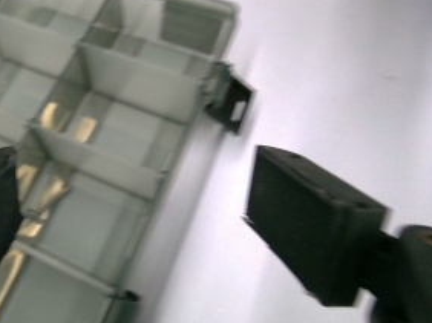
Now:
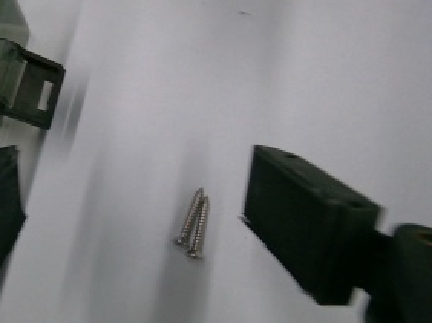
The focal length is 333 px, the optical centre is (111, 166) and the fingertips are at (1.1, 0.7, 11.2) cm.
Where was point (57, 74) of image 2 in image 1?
[248, 96]
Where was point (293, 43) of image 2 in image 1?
[430, 107]
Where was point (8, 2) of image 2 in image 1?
[227, 39]
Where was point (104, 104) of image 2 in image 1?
[272, 127]
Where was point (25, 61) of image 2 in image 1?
[229, 82]
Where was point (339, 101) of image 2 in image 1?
out of view
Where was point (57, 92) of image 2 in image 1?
[246, 110]
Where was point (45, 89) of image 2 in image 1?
[238, 106]
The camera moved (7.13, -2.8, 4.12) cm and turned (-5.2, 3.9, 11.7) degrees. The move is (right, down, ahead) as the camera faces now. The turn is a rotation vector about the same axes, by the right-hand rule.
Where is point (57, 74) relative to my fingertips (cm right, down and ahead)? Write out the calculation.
Same point in image 1: (248, 96)
Lens distortion: small
With the camera's turn undone = (248, 96) rotated by (5.2, -3.9, -11.7) degrees = (206, 42)
Disparity in x = 206 - 57 = 149 px
Pixels from centre = 206 - 111 = 95 px
Depth = (focal length · move right - pixels from centre · move ahead) / disparity = (333 · 7.13 - 95 · 4.12) / 149 = (2374.29 - 391.4) / 149 = 1982.89 / 149 = 13.3 cm
Right of the camera = (x - centre x) · depth / focal length = (57 - 111) · 13.3 / 333 = -2.2 cm
Down from the camera = (y - centre y) · depth / focal length = (74 - 166) · 13.3 / 333 = -3.7 cm
Offset = (right, down, depth) - fingertips = (-2.2, -3.7, 13.3) - (1.1, 0.7, 11.2) = (-3.3, -4.4, 2.1) cm
If I closed now, would that point be between the fingertips? no
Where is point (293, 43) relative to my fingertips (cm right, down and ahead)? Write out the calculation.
Same point in image 1: (430, 107)
Lens distortion: small
With the camera's turn undone = (430, 107) rotated by (5.2, -3.9, -11.7) degrees = (377, 20)
Disparity in x = 377 - 293 = 84 px
Pixels from centre = 377 - 111 = 266 px
Depth = (focal length · move right - pixels from centre · move ahead) / disparity = (333 · 7.13 - 266 · 4.12) / 84 = (2374.29 - 1095.92) / 84 = 1278.37 / 84 = 15.2 cm
Right of the camera = (x - centre x) · depth / focal length = (293 - 111) · 15.2 / 333 = 8.3 cm
Down from the camera = (y - centre y) · depth / focal length = (43 - 166) · 15.2 / 333 = -5.6 cm
Offset = (right, down, depth) - fingertips = (8.3, -5.6, 15.2) - (1.1, 0.7, 11.2) = (7.2, -6.3, 4.0) cm
If I closed now, would that point be between the fingertips? no
